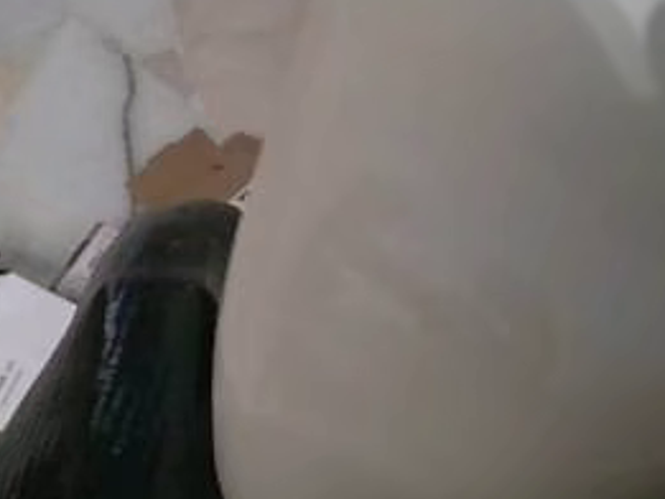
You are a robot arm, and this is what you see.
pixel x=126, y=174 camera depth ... 96.0 centimeters.
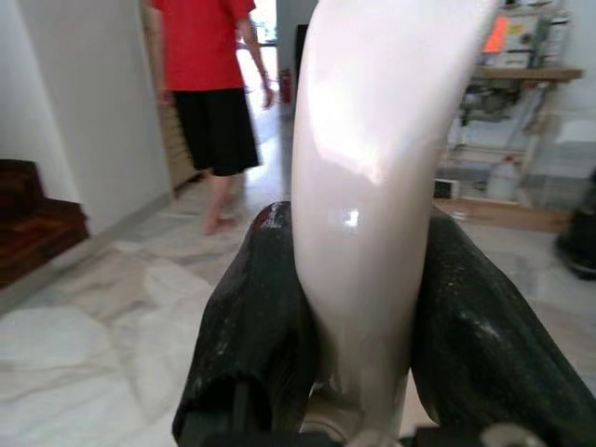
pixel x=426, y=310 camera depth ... 6.1 centimeters.
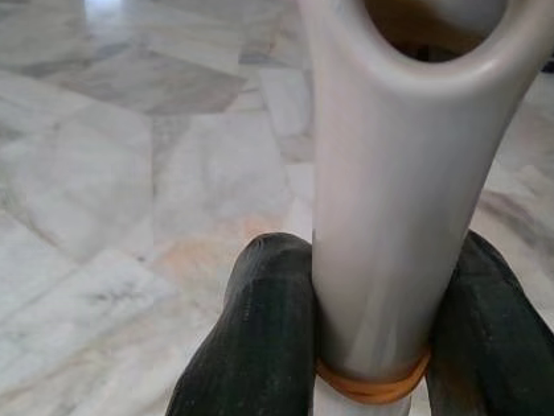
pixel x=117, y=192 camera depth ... 120.6 centimeters.
